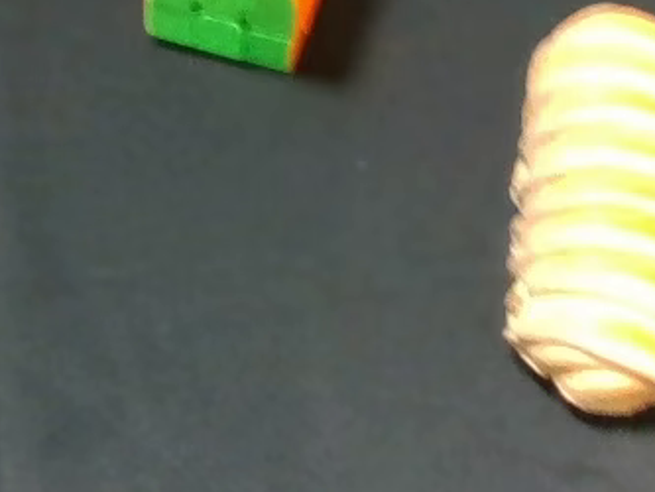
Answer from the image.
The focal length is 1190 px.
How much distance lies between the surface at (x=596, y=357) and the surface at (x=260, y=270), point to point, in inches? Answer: approx 4.4 inches
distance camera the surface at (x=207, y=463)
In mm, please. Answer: It's 369 millimetres away.
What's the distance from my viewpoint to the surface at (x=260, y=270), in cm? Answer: I'd say 40.7 centimetres.
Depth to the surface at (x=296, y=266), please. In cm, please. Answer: Around 40.9 centimetres.
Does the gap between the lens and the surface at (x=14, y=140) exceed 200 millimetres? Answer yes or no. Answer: Yes
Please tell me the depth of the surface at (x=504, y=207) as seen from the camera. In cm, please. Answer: 43.1 centimetres from the camera.
